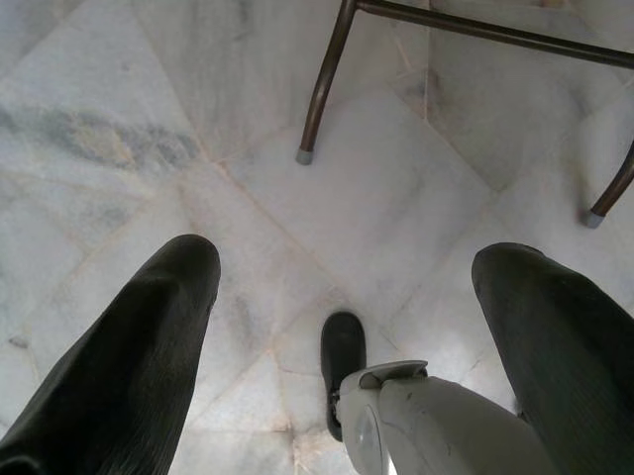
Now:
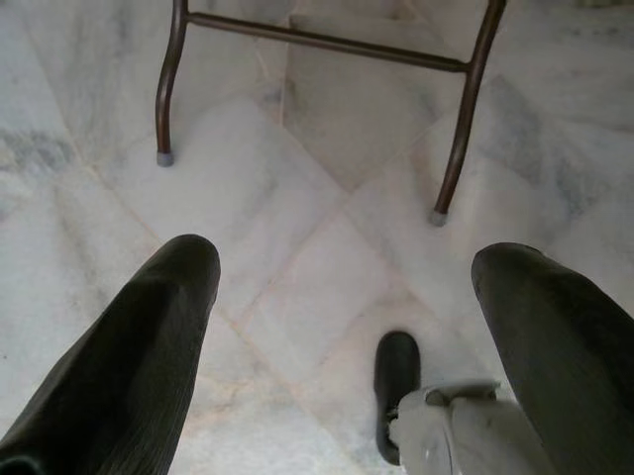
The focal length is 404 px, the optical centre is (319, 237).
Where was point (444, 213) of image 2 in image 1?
[603, 214]
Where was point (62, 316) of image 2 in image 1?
hidden
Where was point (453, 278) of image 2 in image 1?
[604, 280]
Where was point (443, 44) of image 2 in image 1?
[591, 33]
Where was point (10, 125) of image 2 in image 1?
[124, 117]
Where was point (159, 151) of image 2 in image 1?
[302, 149]
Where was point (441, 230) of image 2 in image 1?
[594, 232]
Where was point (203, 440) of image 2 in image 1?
hidden
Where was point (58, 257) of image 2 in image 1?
hidden
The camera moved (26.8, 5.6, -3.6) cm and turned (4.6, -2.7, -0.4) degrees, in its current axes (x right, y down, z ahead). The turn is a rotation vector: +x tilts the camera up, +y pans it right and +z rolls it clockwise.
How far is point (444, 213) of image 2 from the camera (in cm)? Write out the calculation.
Same point in image 1: (603, 214)
Lens distortion: small
Corrected for the turn = (603, 214) rotated by (-4.6, 2.7, 0.4) degrees = (632, 248)
Disparity in x = 632 − 444 = 188 px
Pixels from centre = 632 − 319 = 313 px
Depth = (focal length × move right − pixels from centre × move ahead) / disparity = (404 × 26.8 − 313 × (-3.6)) / 188 = (10827.2 − (-1126.8)) / 188 = 11954 / 188 = 63.6 cm
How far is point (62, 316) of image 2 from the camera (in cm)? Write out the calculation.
Same point in image 1: hidden, so can't triangulate
Depth ≈ 67.0 cm
